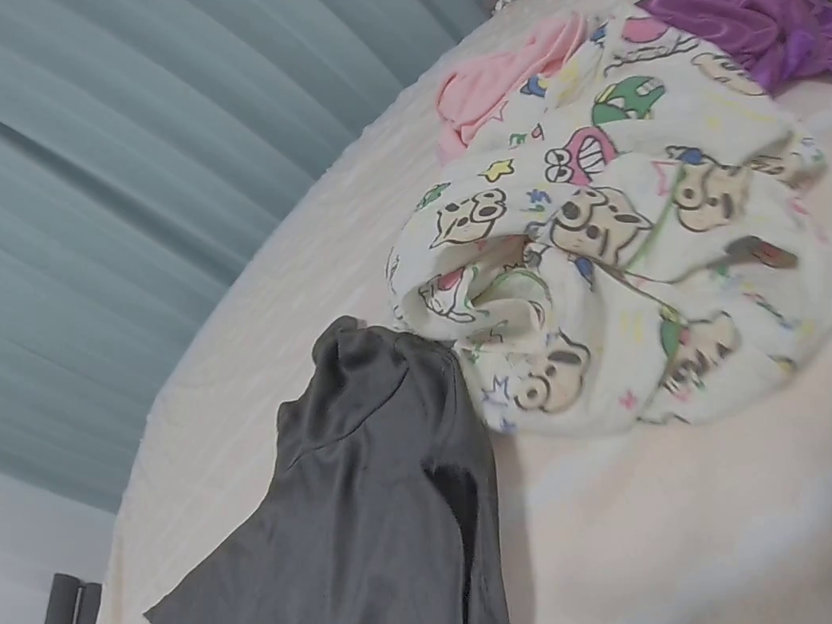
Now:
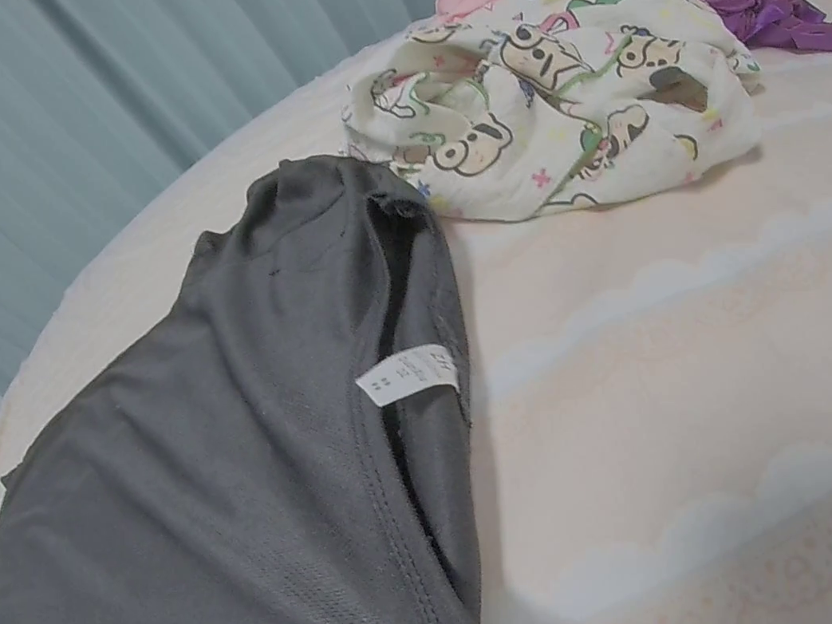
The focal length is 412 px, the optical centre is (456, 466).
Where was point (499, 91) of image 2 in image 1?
[562, 290]
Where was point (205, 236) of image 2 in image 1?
[283, 406]
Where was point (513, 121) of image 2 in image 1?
[586, 333]
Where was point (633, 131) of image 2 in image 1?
[722, 349]
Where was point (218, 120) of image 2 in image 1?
[241, 225]
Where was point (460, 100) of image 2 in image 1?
[516, 288]
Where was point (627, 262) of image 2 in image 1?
[731, 509]
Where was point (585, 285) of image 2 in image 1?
[693, 542]
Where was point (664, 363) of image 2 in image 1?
out of view
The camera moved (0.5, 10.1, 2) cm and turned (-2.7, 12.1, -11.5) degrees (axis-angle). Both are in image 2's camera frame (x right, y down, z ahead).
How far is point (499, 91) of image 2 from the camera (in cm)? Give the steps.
In image 1: (562, 290)
Lens distortion: too large to triangulate
Depth ≈ 15.7 cm
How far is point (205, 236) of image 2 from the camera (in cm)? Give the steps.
In image 1: (283, 406)
Lens distortion: too large to triangulate
Depth ≈ 30.8 cm
